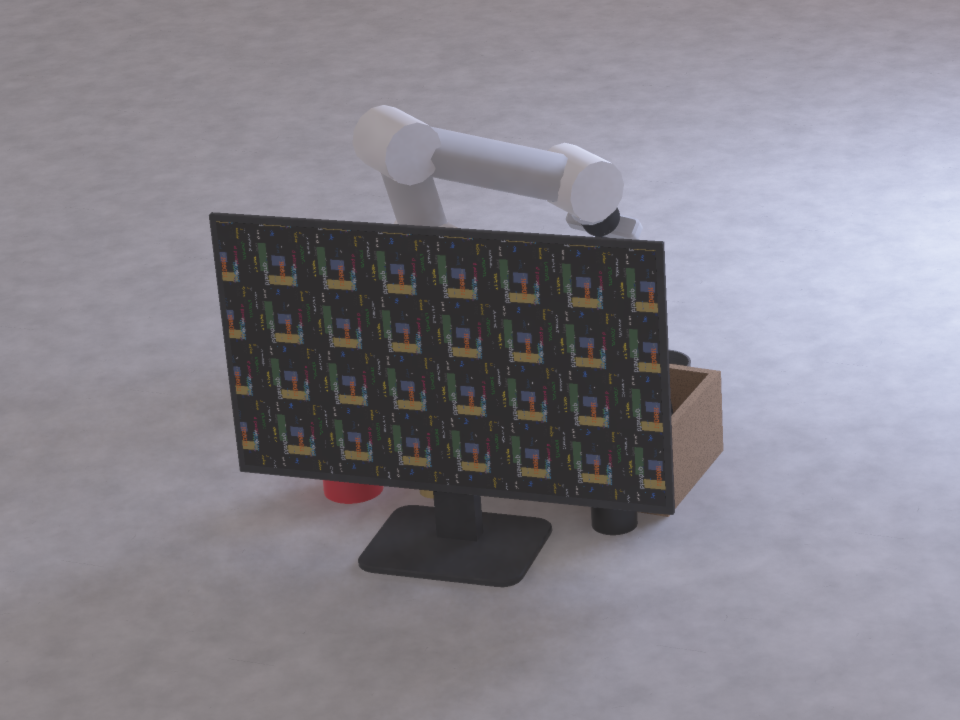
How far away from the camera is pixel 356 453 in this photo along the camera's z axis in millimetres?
3220

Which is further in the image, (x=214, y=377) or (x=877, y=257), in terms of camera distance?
(x=877, y=257)

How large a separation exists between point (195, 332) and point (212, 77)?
4.161 ft

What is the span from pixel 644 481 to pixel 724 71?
6.372 feet

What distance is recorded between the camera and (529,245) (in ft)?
9.882

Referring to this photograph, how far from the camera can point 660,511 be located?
10.203 ft

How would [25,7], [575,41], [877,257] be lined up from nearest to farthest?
[877,257]
[575,41]
[25,7]

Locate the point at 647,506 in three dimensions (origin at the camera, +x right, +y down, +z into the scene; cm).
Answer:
(20.7, 18.1, 311.3)

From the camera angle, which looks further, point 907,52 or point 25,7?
point 25,7

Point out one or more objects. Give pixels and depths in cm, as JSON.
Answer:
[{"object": "monitor", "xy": [449, 376], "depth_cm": 312.6}]

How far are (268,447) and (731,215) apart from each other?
1.226 metres

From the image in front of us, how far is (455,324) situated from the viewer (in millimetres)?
3092

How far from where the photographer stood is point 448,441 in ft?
10.391

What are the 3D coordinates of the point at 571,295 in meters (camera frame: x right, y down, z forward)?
(0.110, -0.077, 3.022)

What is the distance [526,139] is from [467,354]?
1563mm

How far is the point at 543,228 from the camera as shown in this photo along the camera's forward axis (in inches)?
165.84

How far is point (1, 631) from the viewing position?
10.250 feet

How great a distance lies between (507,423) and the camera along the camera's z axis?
3.128 metres
